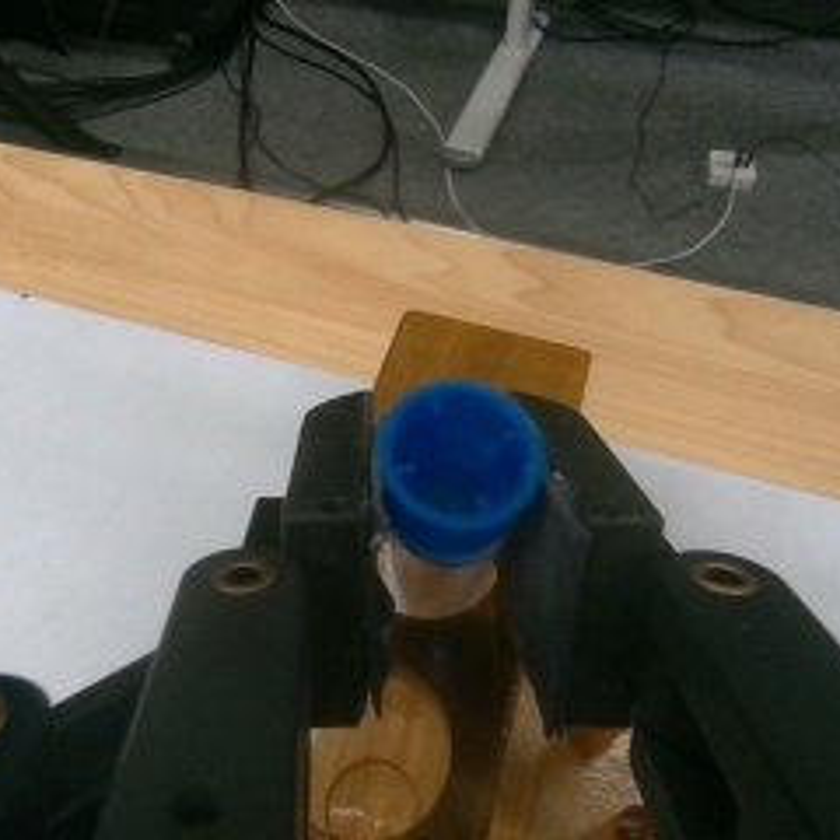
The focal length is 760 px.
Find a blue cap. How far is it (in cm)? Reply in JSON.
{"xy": [460, 446], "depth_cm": 8.6}
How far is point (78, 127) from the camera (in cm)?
136.3
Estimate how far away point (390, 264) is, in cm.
29.8
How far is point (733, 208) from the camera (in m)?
1.216
